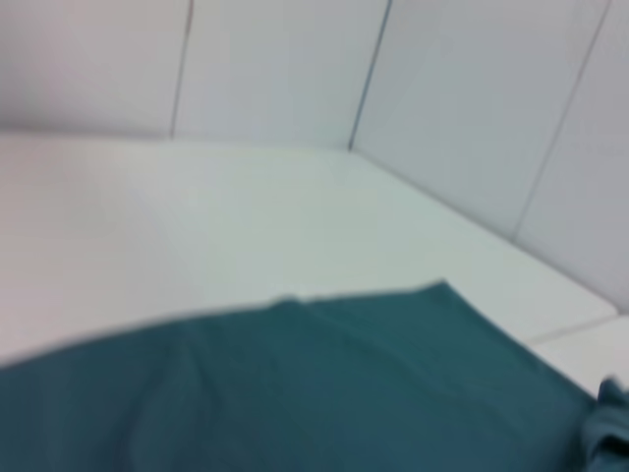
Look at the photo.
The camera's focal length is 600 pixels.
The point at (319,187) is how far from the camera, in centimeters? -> The depth is 94.0 centimeters.
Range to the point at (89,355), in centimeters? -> Depth: 44.3 centimeters.
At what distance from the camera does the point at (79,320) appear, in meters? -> Somewhere near 0.481 meters.
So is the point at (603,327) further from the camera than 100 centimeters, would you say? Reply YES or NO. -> NO.
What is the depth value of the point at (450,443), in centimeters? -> Its depth is about 46.4 centimeters.
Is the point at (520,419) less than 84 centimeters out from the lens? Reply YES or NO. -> YES.
